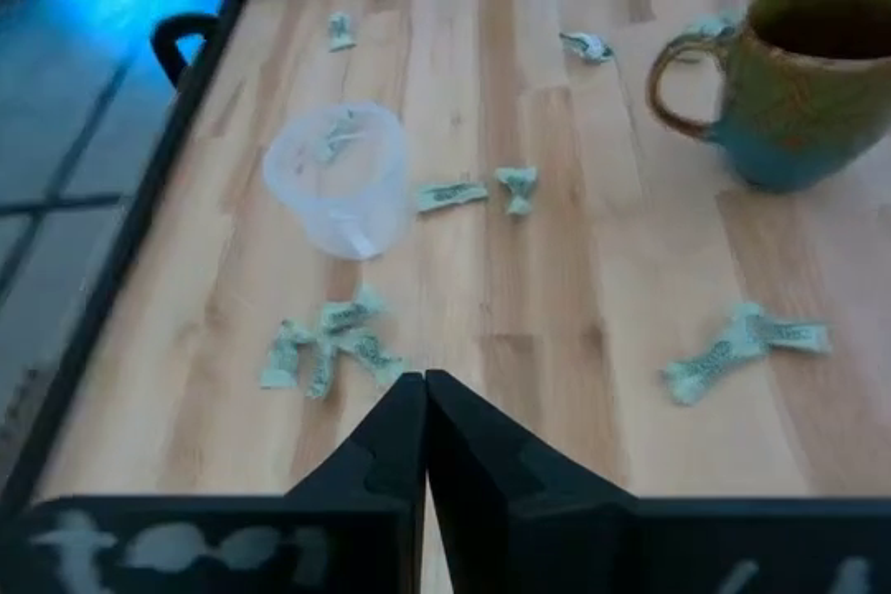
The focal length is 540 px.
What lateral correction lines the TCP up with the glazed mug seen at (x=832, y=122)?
9.8 inches to the right.
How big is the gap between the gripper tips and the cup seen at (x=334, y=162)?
Close to 14.3 inches.
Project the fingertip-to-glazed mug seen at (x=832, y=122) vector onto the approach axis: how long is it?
Approx. 8.9 inches.
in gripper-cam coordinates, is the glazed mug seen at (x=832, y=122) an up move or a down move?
Shift up.
